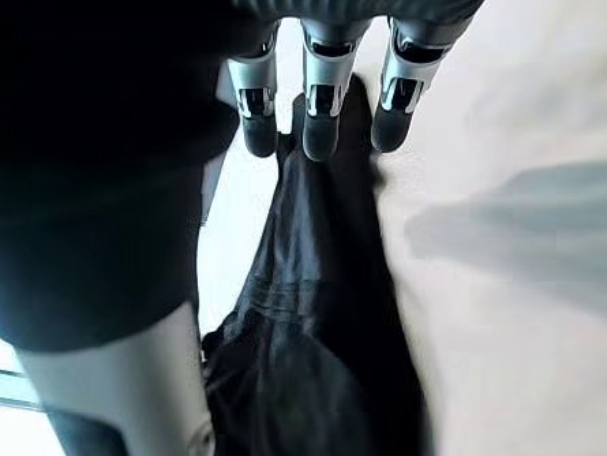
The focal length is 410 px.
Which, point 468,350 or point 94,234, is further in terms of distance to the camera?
point 468,350

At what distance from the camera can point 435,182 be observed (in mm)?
277

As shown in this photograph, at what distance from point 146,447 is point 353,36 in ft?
0.382

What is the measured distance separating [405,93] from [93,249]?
0.118 metres

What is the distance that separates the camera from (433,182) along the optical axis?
28.0 centimetres

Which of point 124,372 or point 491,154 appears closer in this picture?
point 124,372

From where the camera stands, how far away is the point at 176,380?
7.5 centimetres

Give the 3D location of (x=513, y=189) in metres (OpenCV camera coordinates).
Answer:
(0.113, -0.021, 0.228)

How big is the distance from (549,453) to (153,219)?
20.6 cm

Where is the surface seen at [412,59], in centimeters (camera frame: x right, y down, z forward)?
(3.2, -5.0, 12.3)

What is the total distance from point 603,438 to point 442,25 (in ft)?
0.588

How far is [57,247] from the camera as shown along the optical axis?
0.058 m

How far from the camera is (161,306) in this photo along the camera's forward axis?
69mm

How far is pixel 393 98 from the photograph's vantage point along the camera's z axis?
148mm

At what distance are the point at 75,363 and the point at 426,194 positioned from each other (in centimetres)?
25.3

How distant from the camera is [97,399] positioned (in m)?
0.067

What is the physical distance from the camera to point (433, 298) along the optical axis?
0.846ft

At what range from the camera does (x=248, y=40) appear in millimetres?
65

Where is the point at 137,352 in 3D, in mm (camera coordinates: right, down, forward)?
(-28, 21, 68)

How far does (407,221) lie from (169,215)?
248 millimetres

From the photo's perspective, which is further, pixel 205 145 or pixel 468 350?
pixel 468 350
